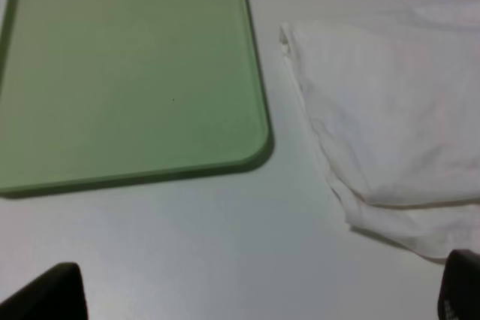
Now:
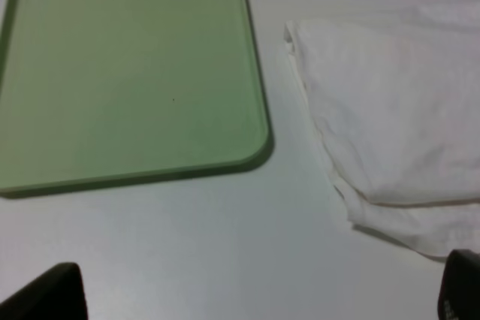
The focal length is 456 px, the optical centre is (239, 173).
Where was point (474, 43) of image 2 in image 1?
[473, 44]
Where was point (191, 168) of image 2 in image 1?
[191, 169]
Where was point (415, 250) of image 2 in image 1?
[415, 252]
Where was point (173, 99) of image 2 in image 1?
[173, 100]
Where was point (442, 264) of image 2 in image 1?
[442, 265]
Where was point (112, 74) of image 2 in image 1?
[112, 75]
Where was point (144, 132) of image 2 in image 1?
[144, 133]
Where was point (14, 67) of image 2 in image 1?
[15, 67]
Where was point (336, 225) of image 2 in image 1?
[334, 226]
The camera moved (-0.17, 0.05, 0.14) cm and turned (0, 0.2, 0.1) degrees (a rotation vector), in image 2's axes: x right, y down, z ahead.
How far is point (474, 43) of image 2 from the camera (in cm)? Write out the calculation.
Same point in image 1: (473, 44)
Lens distortion: small
Corrected for the turn = (473, 44) rotated by (0, -0.2, -0.1) degrees = (471, 44)
Disparity in x = 471 − 474 = -3 px, too small to triangulate
Depth by eye ≈ 31.4 cm
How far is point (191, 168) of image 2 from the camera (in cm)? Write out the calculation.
Same point in image 1: (191, 169)
Lens distortion: small
Corrected for the turn = (191, 169) rotated by (0, -0.2, -0.1) degrees = (189, 169)
Disparity in x = 189 − 191 = -2 px, too small to triangulate
Depth by eye ≈ 29.9 cm
